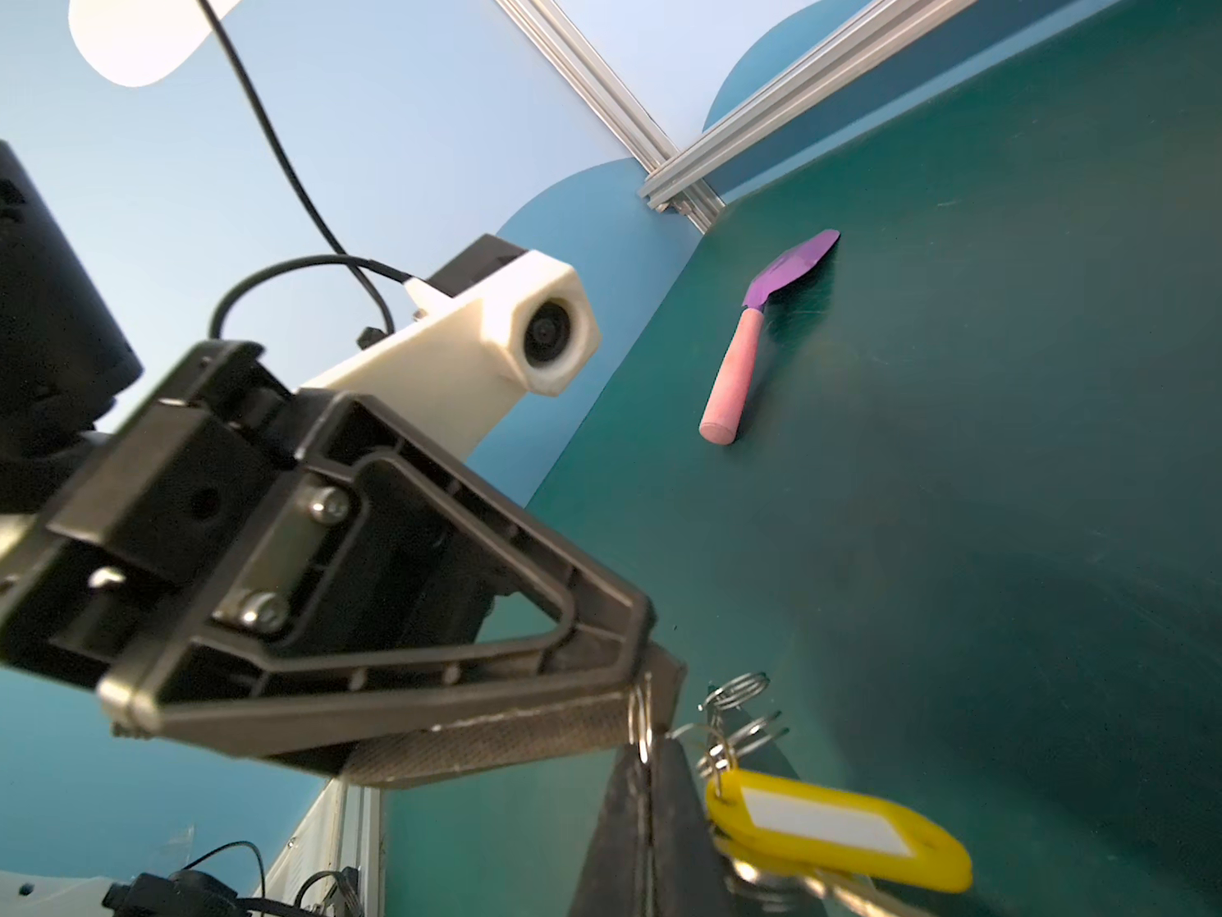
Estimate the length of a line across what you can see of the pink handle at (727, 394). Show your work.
Actual size ≈ 10.5 cm
Edge pixels: (714, 443), (751, 308)
Apparent size = √((751 - 714)² + (443 - 308)²) = 140 px
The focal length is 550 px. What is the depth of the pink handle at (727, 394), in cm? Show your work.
Depth = focal length × actual size / apparent size = 550 × 10.5 / 140 = 41.2 cm
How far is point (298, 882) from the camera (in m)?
0.533
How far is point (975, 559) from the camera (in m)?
0.210
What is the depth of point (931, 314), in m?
0.304
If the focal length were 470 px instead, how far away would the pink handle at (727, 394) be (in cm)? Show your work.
Depth = focal length × actual size / apparent size = 470 × 10.5 / 140 = 35.2 cm
